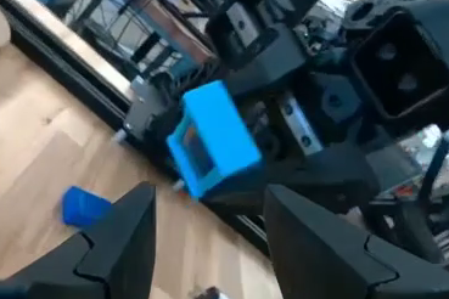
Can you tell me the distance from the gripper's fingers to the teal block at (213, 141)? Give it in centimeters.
4.3 cm.
